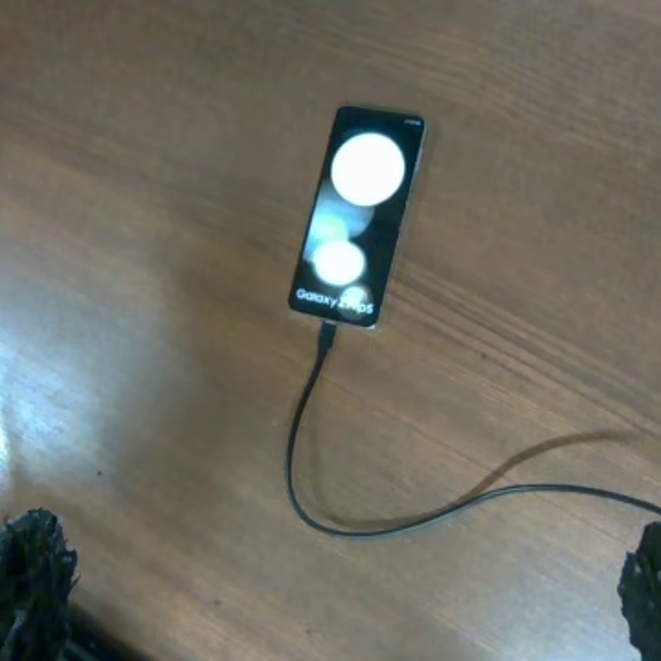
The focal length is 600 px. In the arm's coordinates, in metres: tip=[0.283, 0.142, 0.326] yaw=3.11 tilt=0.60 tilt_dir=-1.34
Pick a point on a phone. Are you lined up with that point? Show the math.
Phone: pixel (379, 136)
Spot straight below the gripper: (440, 448)
Gap right in the image ≈ -0.043 m
Gap up in the image ≈ 0.235 m
Image right, in the arm's axes = (cos(yaw), sin(yaw)) = (cos(3.11), sin(3.11)) = (-1.000, 0.032)
Image up, in the arm's axes = (-sin(yaw), cos(yaw)) = (-0.032, -1.000)
Move = gap right × image right + gap up × image up = -0.043 × (-1.000, 0.032) + 0.235 × (-0.032, -1.000) = (0.035, -0.236) m
Target = tip + move = (0.283, 0.142) + (0.035, -0.236) = (0.318, -0.094) m
Distance to move = √(0.035² + (-0.236)²) = 0.239 m
Lined up (within 0.02 m)? 0.239 ≥ 0.02, so no
